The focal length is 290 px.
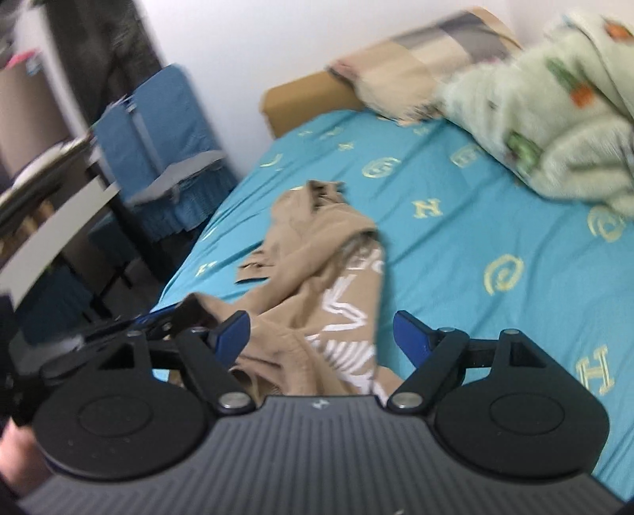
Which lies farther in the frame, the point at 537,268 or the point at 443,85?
the point at 443,85

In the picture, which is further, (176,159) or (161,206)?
(176,159)

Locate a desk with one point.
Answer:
(52,229)

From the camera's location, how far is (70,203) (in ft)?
1.91

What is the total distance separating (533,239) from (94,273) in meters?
1.95

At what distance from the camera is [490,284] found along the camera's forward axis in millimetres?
292

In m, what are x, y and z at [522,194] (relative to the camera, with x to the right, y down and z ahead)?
(0.313, -0.079, 0.379)

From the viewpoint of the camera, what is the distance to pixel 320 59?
3.388 ft

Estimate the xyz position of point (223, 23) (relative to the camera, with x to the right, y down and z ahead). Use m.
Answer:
(-0.431, -0.969, 0.965)

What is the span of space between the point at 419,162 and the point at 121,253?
4.792 ft

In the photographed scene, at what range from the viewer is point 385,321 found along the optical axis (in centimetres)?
28.5

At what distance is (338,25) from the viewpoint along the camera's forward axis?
932 millimetres

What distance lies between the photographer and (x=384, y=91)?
0.79 m

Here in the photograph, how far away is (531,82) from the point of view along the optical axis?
29.9 centimetres

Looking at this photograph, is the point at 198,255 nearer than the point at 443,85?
Yes

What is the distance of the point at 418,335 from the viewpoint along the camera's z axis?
0.352 feet

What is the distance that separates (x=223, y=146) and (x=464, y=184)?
4.041ft

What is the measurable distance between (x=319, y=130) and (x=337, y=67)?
264 millimetres
